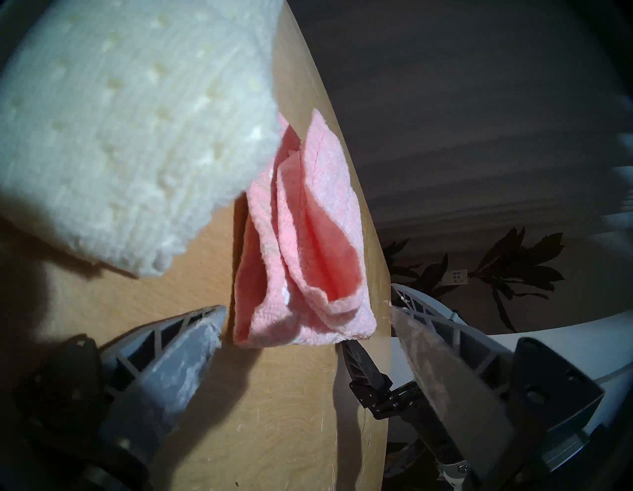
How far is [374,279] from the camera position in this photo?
515 mm

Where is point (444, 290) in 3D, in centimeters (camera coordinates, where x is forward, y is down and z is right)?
(118.6, 23.7, 67.8)

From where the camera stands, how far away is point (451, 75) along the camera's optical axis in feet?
2.267

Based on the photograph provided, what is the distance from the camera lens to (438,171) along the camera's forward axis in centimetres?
99.7

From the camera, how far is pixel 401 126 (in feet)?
2.872

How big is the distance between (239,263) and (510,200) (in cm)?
136.4

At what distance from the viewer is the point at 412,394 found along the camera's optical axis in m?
0.214

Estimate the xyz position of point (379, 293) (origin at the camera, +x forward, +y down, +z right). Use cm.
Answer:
(55.2, 11.5, 15.6)

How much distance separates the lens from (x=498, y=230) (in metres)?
1.209

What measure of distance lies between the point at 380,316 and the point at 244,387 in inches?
17.82

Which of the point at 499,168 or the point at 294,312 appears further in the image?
the point at 499,168

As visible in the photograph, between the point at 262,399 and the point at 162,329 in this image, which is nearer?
the point at 162,329

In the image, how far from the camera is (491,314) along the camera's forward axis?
3.615 feet

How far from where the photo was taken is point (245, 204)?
14.9cm

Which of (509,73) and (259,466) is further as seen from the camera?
(509,73)

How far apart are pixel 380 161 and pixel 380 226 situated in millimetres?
422

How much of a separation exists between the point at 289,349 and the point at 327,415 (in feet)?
0.358
